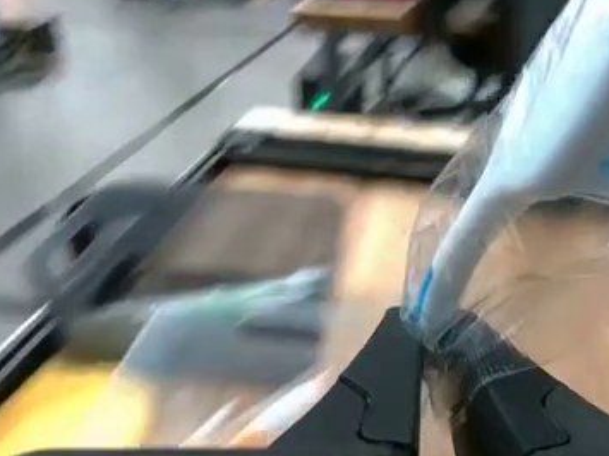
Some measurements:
Question: Guess how far the point at (277, 395) is from the lens. I need it in mm.
Answer: About 354 mm.

Question: Guess how far the point at (11, 103) is from the lens. I need it in mm.
Answer: About 3539 mm.

Question: Guess how far the point at (270, 251) is from the lens. I need it in mm.
Answer: About 493 mm.

Question: Guess how far the point at (232, 366) is from the lens. I need it in mm.
Answer: About 364 mm.

Question: Guess how far the point at (184, 91) is from the lens. I need it in mm.
Answer: About 3681 mm.

Question: Guess how far the point at (144, 187) is from the lens. I need it in mm.
Answer: About 494 mm.

